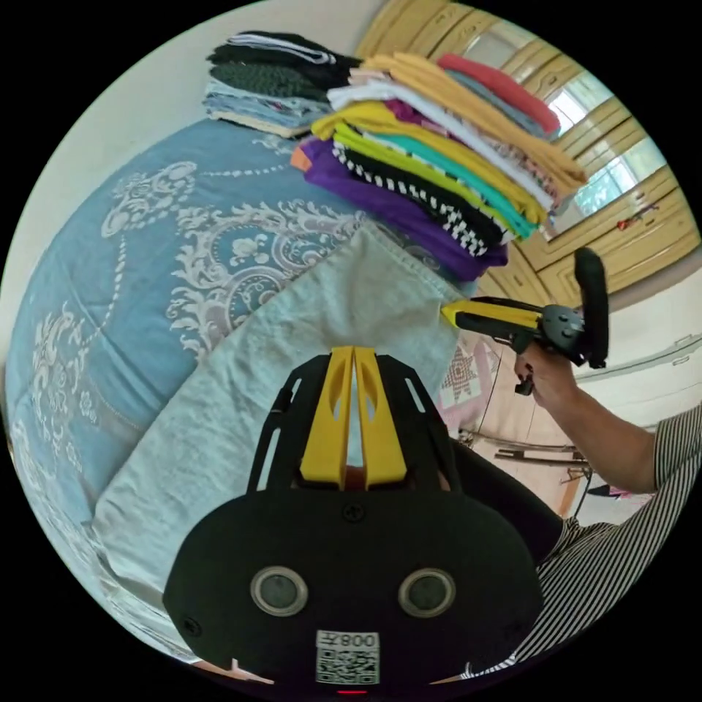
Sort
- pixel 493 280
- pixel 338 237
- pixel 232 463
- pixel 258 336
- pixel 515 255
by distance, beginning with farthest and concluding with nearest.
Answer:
1. pixel 493 280
2. pixel 515 255
3. pixel 338 237
4. pixel 258 336
5. pixel 232 463

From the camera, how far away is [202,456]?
25.6 cm

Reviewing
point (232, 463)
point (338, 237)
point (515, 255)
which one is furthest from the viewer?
point (515, 255)

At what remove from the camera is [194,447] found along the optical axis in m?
0.258

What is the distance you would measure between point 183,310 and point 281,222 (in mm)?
290

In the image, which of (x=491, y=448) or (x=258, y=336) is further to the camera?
(x=491, y=448)

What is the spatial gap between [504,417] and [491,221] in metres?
2.156

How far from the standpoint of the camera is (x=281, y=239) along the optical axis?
394 mm

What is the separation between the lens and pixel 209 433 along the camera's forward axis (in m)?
0.272

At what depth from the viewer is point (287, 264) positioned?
0.390m

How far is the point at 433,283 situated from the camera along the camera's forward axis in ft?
1.522

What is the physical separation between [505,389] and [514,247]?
143.4 centimetres

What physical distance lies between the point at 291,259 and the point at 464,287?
467 mm

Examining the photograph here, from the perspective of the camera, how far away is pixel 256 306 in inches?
14.06

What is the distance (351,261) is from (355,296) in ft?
0.296

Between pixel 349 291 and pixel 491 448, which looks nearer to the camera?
pixel 349 291

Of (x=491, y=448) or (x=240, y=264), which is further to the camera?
(x=491, y=448)

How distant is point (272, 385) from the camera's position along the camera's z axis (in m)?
0.328

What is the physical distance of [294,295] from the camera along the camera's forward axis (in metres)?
0.382

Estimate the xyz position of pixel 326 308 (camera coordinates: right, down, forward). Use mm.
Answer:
(-55, -99, 398)

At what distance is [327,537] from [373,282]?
1.499 ft

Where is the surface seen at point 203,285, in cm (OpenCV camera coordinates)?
(-30.1, -14.5, 32.9)

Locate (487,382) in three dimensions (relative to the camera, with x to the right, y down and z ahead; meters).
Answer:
(1.287, 0.231, 1.731)
